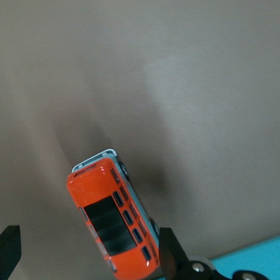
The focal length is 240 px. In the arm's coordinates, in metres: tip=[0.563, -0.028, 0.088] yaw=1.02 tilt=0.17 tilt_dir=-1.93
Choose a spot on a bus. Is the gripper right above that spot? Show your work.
Bus: at (115, 222)
Spot straight below the gripper: (98, 217)
Gap right in the picture ≈ 0.014 m
Gap up in the picture ≈ -0.003 m
Picture right, in the arm's axes = (cos(yaw), sin(yaw)) = (cos(1.02), sin(1.02)) = (0.523, 0.852)
Picture up, in the arm's axes = (-sin(yaw), cos(yaw)) = (-0.852, 0.523)
Move = gap right × picture right + gap up × picture up = 0.014 × (0.523, 0.852) + (-0.003) × (-0.852, 0.523) = (0.010, 0.010) m
Target = tip + move = (0.563, -0.028) + (0.010, 0.010) = (0.573, -0.018) m
Distance to move = √(0.010² + 0.010²) = 0.014 m
Lined up (within 0.02 m)? 0.014 < 0.02, so yes
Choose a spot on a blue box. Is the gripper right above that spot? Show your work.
Blue box: at (277, 257)
Spot straight below the gripper: (98, 217)
Gap right in the picture ≈ 0.167 m
Gap up in the picture ≈ -0.060 m
Picture right, in the arm's axes = (cos(yaw), sin(yaw)) = (cos(1.02), sin(1.02)) = (0.523, 0.852)
Picture up, in the arm's axes = (-sin(yaw), cos(yaw)) = (-0.852, 0.523)
Move = gap right × picture right + gap up × picture up = 0.167 × (0.523, 0.852) + (-0.060) × (-0.852, 0.523) = (0.138, 0.111) m
Target = tip + move = (0.563, -0.028) + (0.138, 0.111) = (0.701, 0.083) m
Distance to move = √(0.138² + 0.111²) = 0.177 m
Lined up (within 0.02 m)? 0.177 ≥ 0.02, so no
